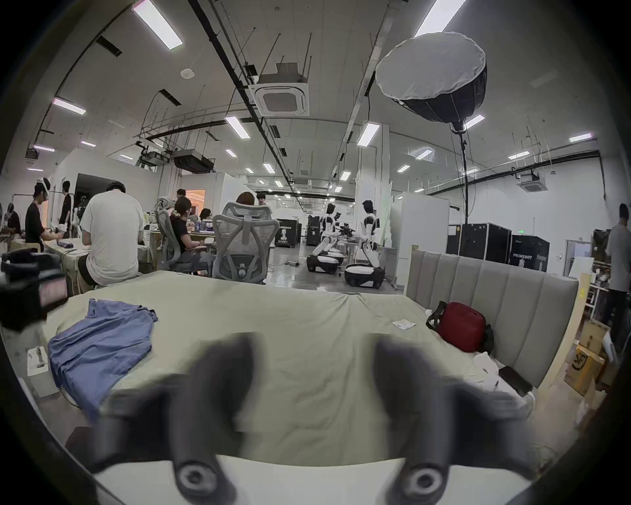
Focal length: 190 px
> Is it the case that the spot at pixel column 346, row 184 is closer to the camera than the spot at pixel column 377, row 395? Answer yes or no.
No
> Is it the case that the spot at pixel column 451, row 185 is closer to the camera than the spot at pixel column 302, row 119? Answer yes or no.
No
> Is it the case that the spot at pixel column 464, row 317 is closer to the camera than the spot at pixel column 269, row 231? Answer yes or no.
Yes
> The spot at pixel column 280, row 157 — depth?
Looks like 7.39 metres.
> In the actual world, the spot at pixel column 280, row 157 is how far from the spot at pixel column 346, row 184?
3.12 metres or so.
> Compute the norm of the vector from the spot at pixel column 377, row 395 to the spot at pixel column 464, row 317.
0.49 metres or so.
